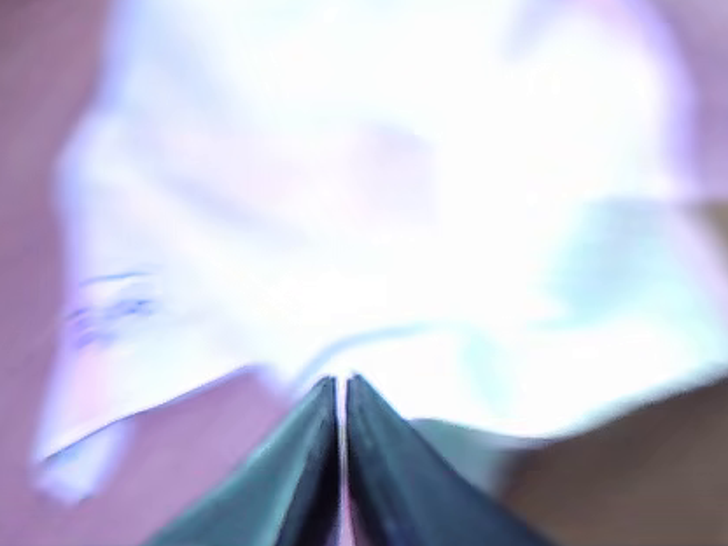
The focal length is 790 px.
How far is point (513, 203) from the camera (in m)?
0.277
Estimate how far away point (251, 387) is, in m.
0.315
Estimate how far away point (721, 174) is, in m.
0.247
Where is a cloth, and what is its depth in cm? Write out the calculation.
Pixel: (385, 158)
Edges: (67, 313), (679, 70)
Apparent span = √((679 - 67)² + (313 - 70)²) = 658 px
Actual span ≈ 28.2 cm
Depth = focal length × actual span / apparent span = 790 × 28.2 / 658 = 33.9 cm
